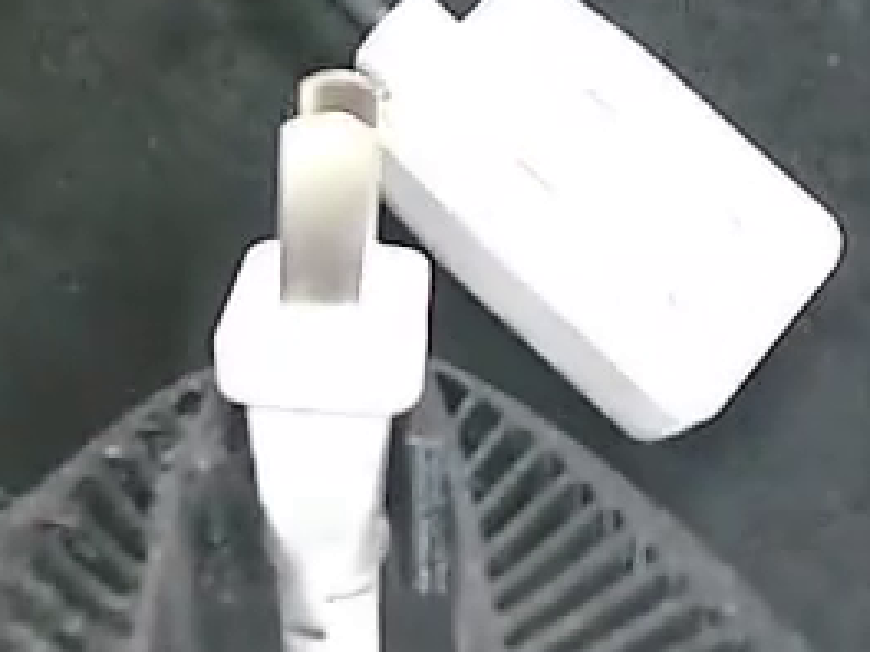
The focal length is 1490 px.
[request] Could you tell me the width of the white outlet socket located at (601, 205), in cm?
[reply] 3.2 cm.
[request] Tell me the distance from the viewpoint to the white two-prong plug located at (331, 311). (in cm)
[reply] 11.4 cm.
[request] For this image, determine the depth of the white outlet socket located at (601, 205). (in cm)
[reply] 15.8 cm.
